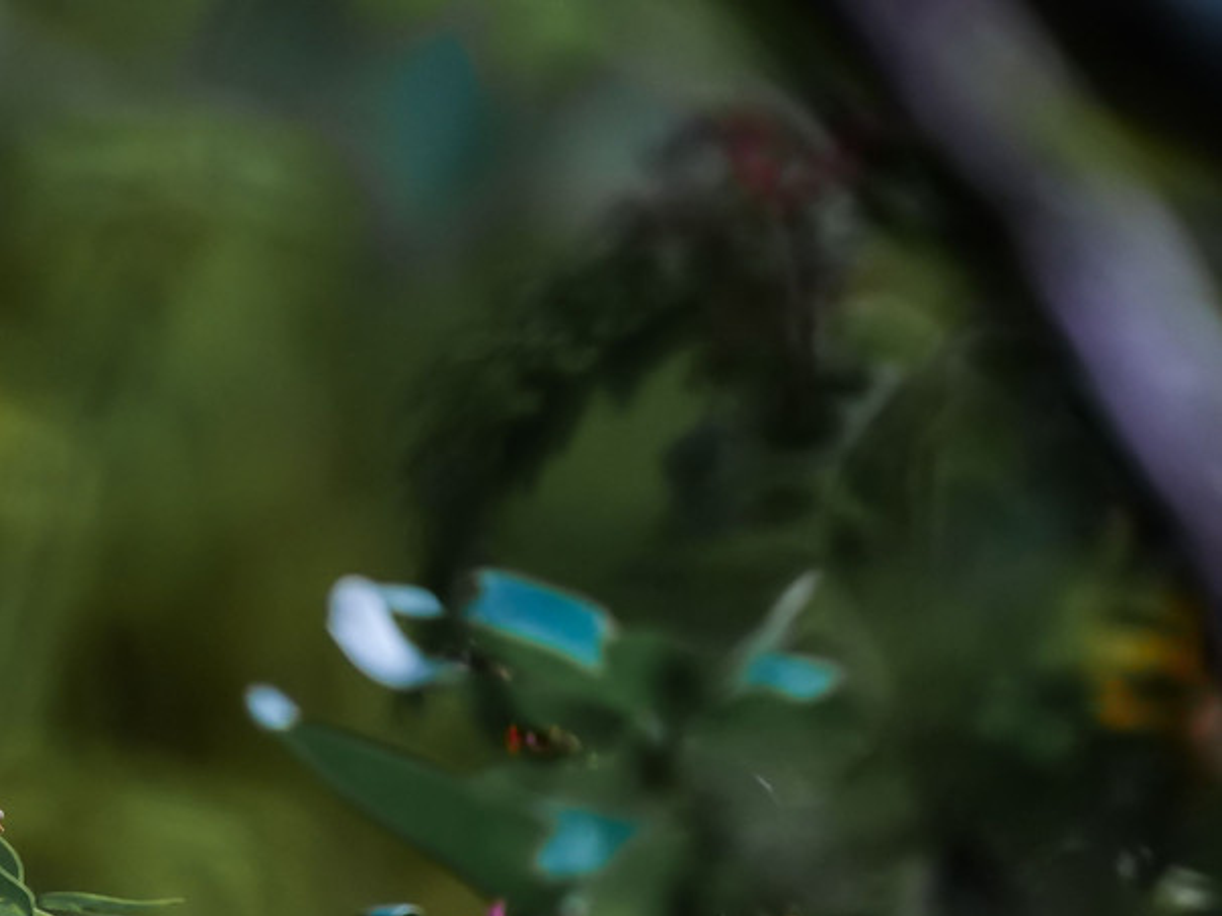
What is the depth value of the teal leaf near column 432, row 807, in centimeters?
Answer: Approx. 52.5 cm.
